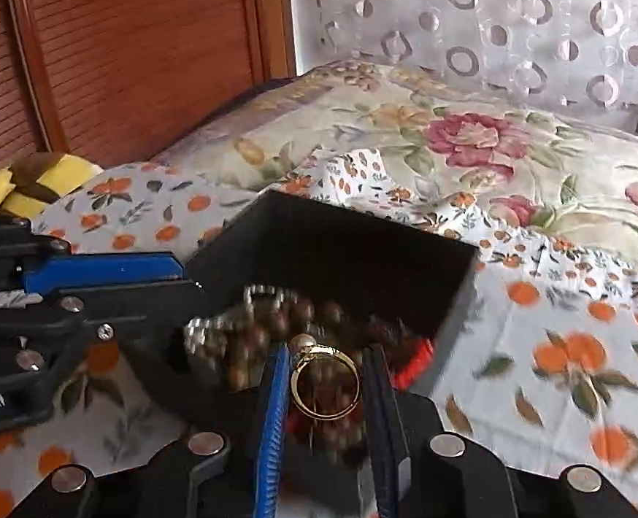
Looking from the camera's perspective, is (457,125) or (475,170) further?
(457,125)

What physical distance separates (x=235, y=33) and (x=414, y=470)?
131.4 cm

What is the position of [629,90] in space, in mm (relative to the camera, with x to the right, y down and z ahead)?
(1299, -696, 1461)

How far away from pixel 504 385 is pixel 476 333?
0.122ft

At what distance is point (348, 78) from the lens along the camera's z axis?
127.6cm

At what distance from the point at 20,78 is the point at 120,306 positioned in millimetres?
887

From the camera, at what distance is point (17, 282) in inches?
5.46

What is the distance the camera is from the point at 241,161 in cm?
88.2

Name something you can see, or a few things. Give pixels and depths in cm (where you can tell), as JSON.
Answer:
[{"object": "gold ring", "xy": [326, 389]}, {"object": "box", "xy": [372, 252], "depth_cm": 23.6}]

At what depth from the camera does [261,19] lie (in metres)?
1.223

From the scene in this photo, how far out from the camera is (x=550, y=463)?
0.172 meters

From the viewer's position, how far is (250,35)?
47.97 inches

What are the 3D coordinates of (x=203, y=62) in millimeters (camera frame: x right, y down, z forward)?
(-313, -527, 1105)

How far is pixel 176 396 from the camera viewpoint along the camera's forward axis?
178 mm

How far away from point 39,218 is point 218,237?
0.851ft

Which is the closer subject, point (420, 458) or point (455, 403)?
point (420, 458)

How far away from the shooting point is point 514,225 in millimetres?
744

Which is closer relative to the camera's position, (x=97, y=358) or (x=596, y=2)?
(x=97, y=358)
